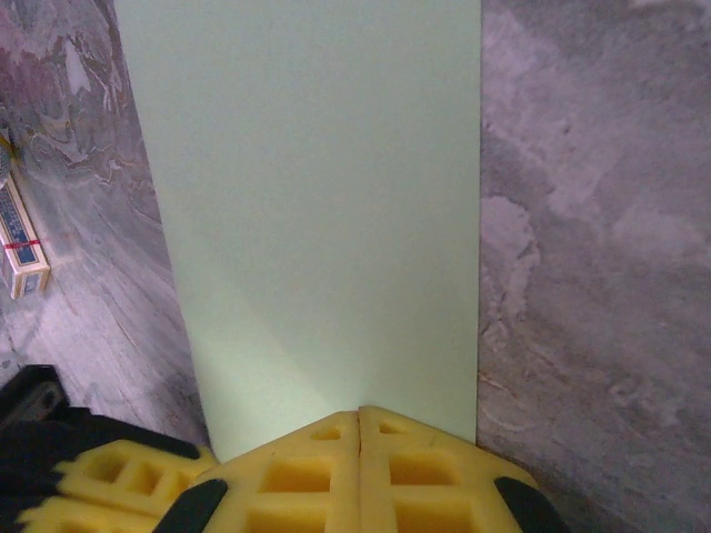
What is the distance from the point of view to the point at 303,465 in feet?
0.233

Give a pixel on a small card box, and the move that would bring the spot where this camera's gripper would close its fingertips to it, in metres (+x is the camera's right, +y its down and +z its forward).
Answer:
[22,244], offset (-0.214, -0.050, 0.180)

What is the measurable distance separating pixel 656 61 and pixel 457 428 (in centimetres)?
6.0

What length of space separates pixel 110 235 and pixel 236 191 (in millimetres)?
104

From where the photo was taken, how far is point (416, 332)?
0.077 meters

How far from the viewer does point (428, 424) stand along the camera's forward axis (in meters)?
0.081

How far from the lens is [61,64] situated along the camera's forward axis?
16.2 cm

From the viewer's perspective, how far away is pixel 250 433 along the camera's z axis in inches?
5.39

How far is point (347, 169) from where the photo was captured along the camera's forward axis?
0.077 meters

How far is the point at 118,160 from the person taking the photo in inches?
5.89

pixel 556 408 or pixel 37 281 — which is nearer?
pixel 556 408

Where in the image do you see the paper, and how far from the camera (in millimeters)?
(322, 200), 83 millimeters

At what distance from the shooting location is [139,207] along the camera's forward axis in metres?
0.149

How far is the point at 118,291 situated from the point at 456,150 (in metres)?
0.180

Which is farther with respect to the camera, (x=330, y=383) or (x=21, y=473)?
(x=21, y=473)

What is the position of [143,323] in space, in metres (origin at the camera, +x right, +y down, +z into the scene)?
(-0.089, 0.024, 0.180)

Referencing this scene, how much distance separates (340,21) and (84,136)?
142mm

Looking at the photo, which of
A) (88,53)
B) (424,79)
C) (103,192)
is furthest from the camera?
(103,192)

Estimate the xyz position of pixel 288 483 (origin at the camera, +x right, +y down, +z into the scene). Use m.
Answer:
(-0.012, 0.036, 0.072)
